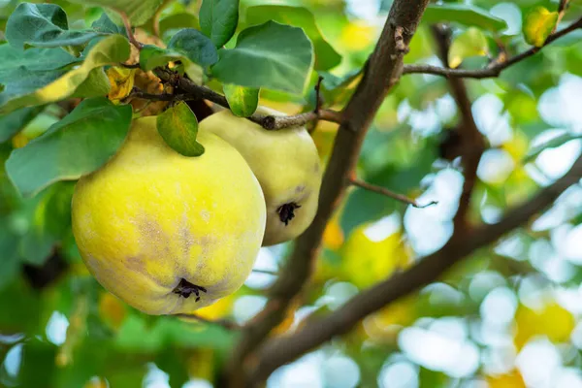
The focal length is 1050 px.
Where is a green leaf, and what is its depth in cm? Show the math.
Pixel: (71, 145)
Opposite edges: (13, 181), (131, 109)
Size in pixels = √((131 − 13)² + (181 − 109)²) = 138 px
Real size ≈ 6.2 cm
Depth = focal length × real size ÷ size in pixels = 1050 × 6.2 ÷ 138 = 47.2 cm
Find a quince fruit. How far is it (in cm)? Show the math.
Pixel: (169, 221)
Opposite edges: (72, 217), (264, 227)
Size in pixels = √((264 − 72)² + (227 − 217)²) = 192 px
Real size ≈ 9.0 cm
Depth = focal length × real size ÷ size in pixels = 1050 × 9.0 ÷ 192 = 49.2 cm
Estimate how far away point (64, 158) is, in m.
0.46
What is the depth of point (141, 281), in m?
0.49
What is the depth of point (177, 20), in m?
0.67
